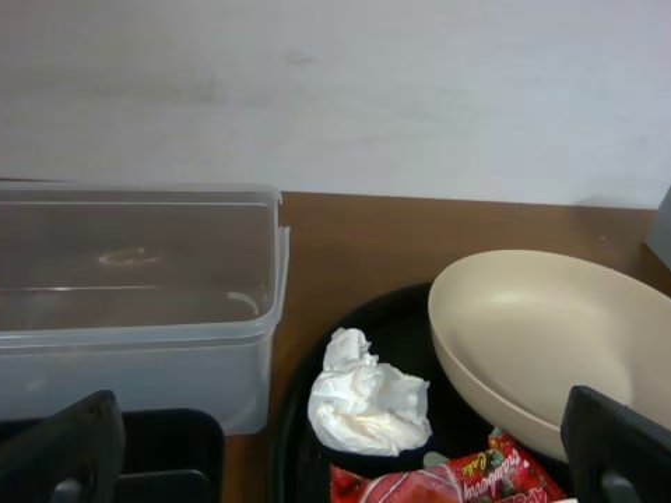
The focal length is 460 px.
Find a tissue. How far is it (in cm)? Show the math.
Location: (371, 411)
Opposite edges: (316, 378), (426, 419)
Span in pixels = sqrt((426 - 316)^2 + (419 - 378)^2) = 117 px
Actual span ≈ 7.7 cm
Distance = focal length * actual span / span in pixels = 460 * 7.7 / 117 = 30.3 cm
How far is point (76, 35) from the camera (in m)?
0.526
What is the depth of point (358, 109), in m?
0.577
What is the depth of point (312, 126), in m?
0.587
